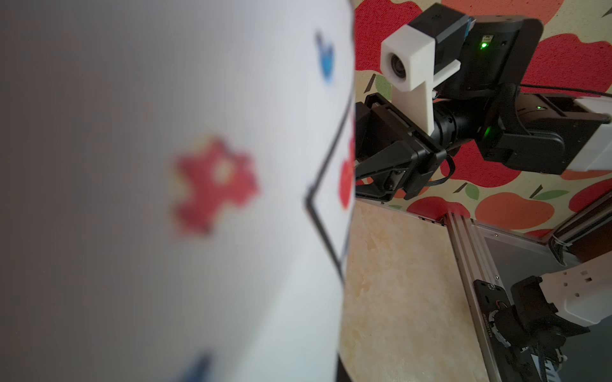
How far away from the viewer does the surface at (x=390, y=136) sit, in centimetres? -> approximately 18.9 centimetres
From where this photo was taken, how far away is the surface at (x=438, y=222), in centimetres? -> approximately 68.5 centimetres
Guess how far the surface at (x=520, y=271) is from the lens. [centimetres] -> approximately 58.0 centimetres
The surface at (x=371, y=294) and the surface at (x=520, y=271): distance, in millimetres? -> approximately 453 millimetres
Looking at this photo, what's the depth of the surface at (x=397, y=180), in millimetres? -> approximately 177 millimetres
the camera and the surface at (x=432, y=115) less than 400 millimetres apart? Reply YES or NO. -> YES
